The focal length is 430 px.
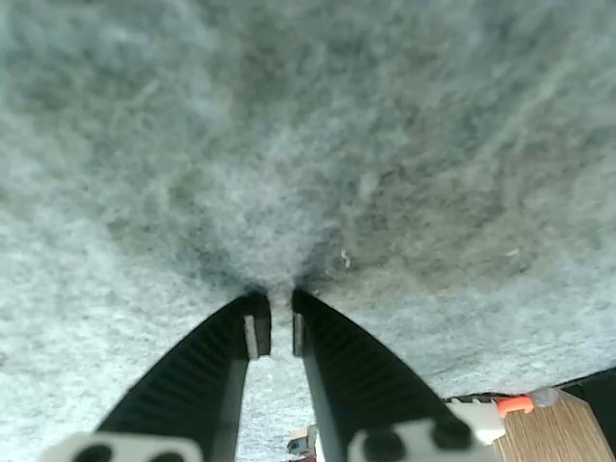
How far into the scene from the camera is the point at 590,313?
0.518 feet

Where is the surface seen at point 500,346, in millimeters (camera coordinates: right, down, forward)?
(77, 46, 174)

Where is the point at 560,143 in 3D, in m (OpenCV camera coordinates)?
(0.041, -0.014, 0.070)

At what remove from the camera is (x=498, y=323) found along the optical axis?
14.5 cm

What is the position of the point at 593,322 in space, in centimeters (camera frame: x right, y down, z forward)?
(11.2, 3.5, 17.0)

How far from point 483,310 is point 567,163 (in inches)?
2.65

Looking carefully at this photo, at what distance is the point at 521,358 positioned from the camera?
0.647 ft

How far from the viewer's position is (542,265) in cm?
10.8

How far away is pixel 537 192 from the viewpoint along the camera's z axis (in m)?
0.081

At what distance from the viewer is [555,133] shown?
0.068 metres

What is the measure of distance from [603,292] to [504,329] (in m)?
0.032

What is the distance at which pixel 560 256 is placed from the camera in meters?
0.106

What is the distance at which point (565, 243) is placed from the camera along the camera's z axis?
10.0 cm

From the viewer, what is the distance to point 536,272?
0.368 feet
